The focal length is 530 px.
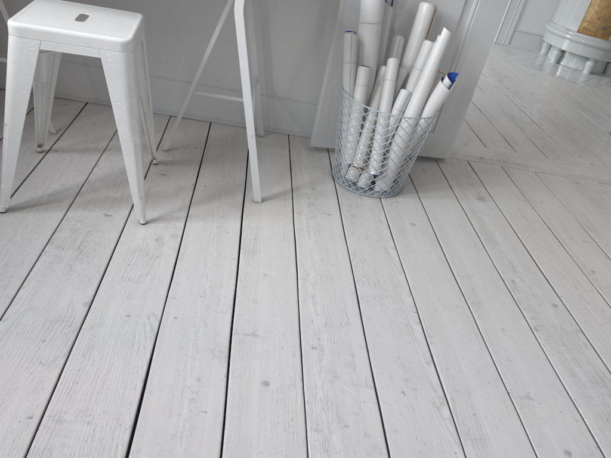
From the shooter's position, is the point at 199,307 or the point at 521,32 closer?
the point at 199,307

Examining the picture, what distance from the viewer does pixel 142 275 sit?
142 centimetres

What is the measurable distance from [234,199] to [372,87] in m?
0.68

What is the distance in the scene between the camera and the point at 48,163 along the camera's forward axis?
1.79m

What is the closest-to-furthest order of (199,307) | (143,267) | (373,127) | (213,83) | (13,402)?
(13,402) < (199,307) < (143,267) < (373,127) < (213,83)

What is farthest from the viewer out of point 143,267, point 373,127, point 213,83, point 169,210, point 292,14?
point 213,83

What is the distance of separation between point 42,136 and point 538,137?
8.40 feet

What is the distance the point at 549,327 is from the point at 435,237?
482 mm

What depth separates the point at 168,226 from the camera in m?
1.62

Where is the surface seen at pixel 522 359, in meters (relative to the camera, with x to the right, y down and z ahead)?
(0.59, 0.36, 1.43)

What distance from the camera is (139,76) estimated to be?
172cm

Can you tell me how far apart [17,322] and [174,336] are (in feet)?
1.15

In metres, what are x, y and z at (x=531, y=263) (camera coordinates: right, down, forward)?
(0.79, 0.13, 1.86)

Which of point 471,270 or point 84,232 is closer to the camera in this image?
point 84,232

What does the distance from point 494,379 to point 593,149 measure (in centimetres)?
223

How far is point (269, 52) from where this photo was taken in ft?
7.19

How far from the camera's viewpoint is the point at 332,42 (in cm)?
205

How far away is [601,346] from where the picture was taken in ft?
5.07

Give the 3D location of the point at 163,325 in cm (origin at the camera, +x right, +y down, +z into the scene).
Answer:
(-34, 24, 128)

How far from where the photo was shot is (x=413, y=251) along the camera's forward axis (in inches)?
69.9

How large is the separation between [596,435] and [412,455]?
489 millimetres

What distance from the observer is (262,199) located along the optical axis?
1864 millimetres
